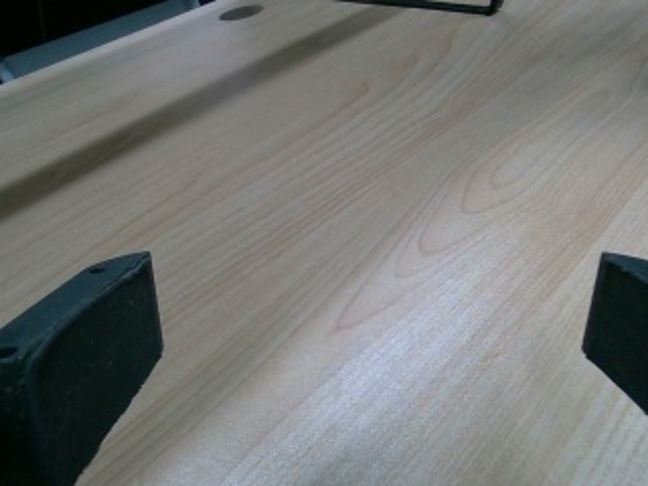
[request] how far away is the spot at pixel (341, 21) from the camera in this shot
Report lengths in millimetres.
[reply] Approximately 396 millimetres.
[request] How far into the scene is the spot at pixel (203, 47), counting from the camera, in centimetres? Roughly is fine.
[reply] Approximately 41 centimetres.
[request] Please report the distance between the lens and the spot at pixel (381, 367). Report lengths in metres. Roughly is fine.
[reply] Approximately 0.14 metres.
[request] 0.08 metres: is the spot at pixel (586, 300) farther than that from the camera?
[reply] Yes.
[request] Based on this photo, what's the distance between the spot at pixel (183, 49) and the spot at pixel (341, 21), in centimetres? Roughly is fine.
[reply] Approximately 15 centimetres.
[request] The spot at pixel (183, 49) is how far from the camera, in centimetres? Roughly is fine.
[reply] Approximately 41 centimetres.
